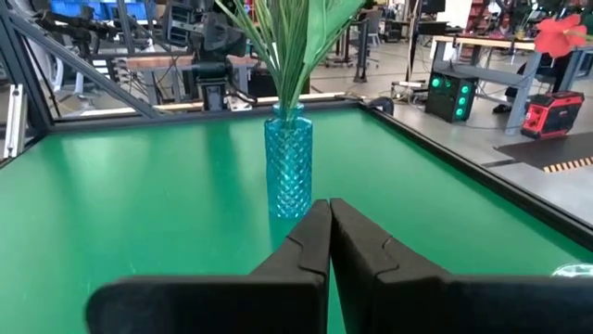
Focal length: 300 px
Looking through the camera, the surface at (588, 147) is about 2.54 m away.
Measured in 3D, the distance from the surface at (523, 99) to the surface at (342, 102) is 2.88 m.
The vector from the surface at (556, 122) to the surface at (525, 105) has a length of 0.28 m.
